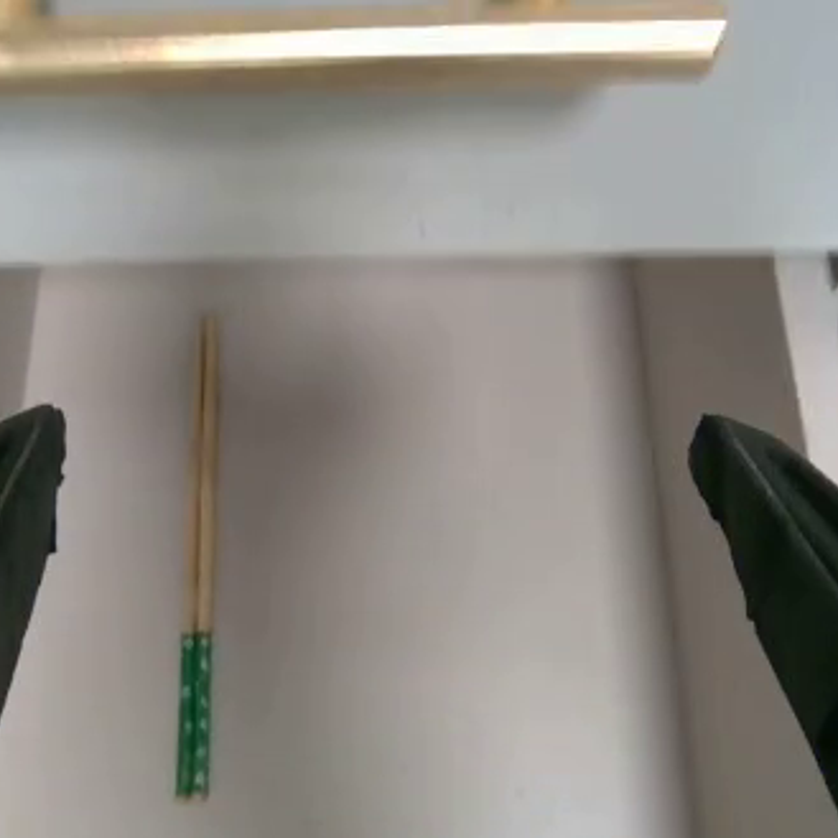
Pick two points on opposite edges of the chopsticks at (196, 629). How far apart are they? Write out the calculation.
True size ~ 23.7 cm
Opposite edges: (191, 798), (206, 320)
Size in the image = sqrt((206 - 191)**2 + (798 - 320)**2) = 478 px
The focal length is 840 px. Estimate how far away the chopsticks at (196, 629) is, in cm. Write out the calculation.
Depth = focal length * true size / size in the image = 840 * 23.7 / 478 = 41.6 cm
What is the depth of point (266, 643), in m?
0.392
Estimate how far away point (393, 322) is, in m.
0.440
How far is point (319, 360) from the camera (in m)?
0.436
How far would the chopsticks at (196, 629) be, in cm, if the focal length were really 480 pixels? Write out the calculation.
Depth = focal length * true size / size in the image = 480 * 23.7 / 478 = 23.8 cm
